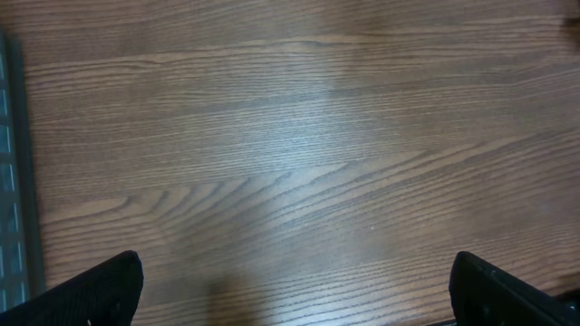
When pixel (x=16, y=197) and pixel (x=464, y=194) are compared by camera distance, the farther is pixel (x=464, y=194).
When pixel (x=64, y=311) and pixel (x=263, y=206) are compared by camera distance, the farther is pixel (x=263, y=206).
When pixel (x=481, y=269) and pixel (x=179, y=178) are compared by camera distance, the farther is pixel (x=179, y=178).
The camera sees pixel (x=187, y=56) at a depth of 347 millimetres.
